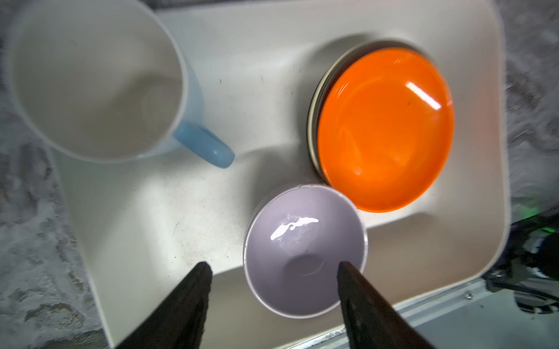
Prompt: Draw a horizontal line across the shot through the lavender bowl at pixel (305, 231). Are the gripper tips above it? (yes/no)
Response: No.

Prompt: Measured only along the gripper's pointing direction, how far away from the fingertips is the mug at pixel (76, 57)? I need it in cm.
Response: Roughly 6.7 cm.

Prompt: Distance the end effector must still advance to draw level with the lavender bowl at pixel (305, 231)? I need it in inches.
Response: Roughly 4.0 in.

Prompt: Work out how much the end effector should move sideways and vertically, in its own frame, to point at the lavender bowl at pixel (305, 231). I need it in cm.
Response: Right: 3.7 cm, down: 7.6 cm.

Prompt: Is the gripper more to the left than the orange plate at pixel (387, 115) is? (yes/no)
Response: Yes.

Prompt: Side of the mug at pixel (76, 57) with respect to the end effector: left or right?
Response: Left.

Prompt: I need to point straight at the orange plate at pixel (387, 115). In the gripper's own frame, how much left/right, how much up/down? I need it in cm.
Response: Right: 12.1 cm, up: 3.7 cm.

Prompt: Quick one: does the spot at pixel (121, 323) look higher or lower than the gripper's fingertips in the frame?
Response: Lower.

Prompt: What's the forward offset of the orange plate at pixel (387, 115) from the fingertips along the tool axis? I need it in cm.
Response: Roughly 14.3 cm.

